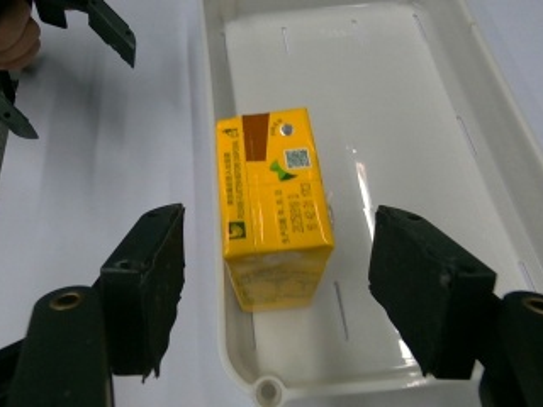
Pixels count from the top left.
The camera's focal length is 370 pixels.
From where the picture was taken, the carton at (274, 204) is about 0.141 meters away.
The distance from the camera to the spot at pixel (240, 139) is 0.155 meters.
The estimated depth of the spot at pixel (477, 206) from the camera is 0.265 meters.
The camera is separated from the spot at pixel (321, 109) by 0.302 meters.
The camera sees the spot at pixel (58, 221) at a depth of 0.255 meters.
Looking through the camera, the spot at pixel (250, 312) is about 0.227 meters away.
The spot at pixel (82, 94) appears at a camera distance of 0.306 meters.
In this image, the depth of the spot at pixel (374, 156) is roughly 0.283 meters.
